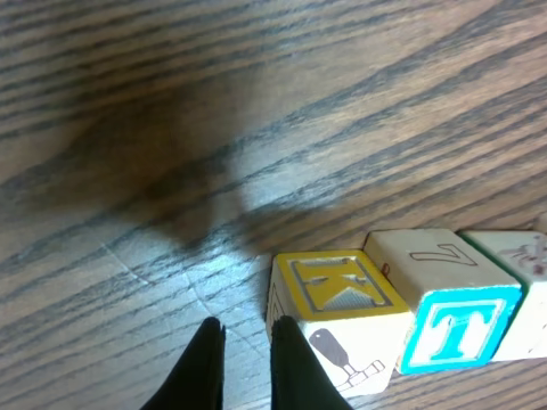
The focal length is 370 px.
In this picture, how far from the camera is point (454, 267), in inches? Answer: 4.1 inches
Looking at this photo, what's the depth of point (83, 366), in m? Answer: 0.116 metres
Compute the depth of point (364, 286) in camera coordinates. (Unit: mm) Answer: 102 millimetres
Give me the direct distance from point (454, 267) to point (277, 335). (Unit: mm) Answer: 53 millimetres
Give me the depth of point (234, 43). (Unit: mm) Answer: 85 millimetres
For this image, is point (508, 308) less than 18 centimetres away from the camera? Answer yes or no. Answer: yes
